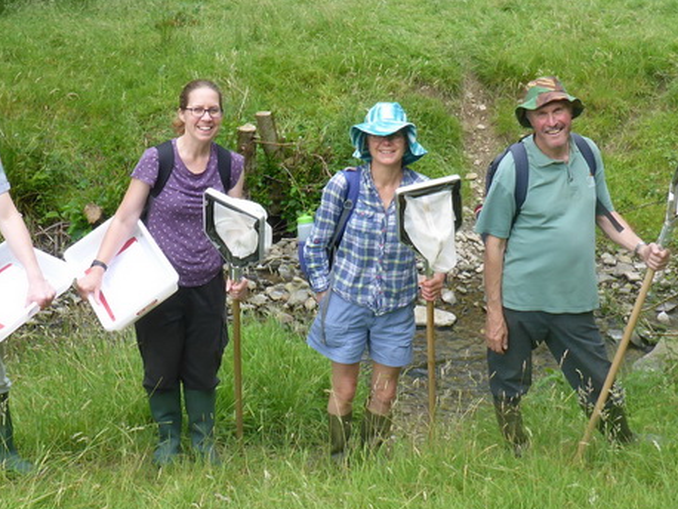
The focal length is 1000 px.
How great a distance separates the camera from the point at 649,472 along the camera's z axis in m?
4.45

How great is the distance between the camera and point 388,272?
15.2 ft

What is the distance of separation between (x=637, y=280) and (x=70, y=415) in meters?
5.29

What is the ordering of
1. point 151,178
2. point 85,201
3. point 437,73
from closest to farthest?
point 151,178
point 85,201
point 437,73

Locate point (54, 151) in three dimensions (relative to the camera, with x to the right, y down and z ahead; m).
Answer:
(-2.47, -0.89, 8.52)

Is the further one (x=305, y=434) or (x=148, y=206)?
(x=305, y=434)

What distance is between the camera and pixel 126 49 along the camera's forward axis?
1040 centimetres

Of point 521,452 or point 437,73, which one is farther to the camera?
point 437,73

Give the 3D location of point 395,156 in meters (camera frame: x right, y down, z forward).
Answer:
(0.26, -0.45, 4.55)

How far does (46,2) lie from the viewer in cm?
1314

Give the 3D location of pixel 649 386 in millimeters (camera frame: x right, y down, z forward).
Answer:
(1730, 732, 5862)

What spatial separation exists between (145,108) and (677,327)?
4914 mm

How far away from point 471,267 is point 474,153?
1407 mm

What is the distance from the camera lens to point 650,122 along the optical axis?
979 centimetres

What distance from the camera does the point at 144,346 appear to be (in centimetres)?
477

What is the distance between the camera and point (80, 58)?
1003cm

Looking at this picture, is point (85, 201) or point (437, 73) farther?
point (437, 73)

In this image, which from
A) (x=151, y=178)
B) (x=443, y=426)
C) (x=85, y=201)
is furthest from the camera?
(x=85, y=201)

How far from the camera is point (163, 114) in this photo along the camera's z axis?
29.9 feet

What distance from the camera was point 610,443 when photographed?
4779mm

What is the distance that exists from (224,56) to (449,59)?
235cm

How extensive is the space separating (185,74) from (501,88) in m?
3.23

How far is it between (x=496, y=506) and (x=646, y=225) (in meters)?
5.34
